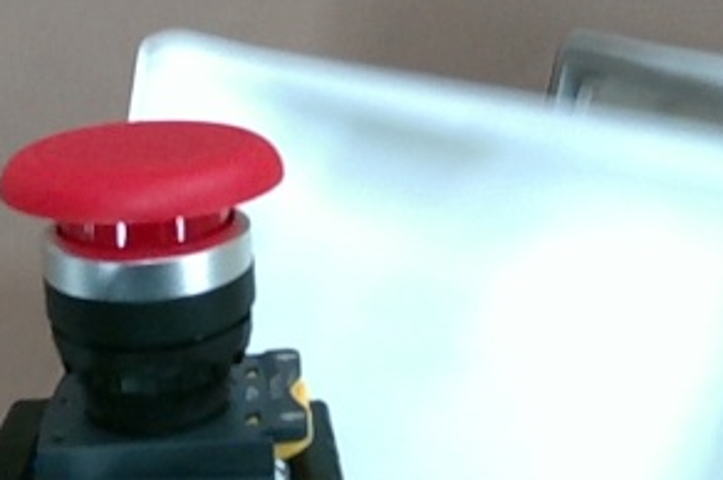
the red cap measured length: 4 cm
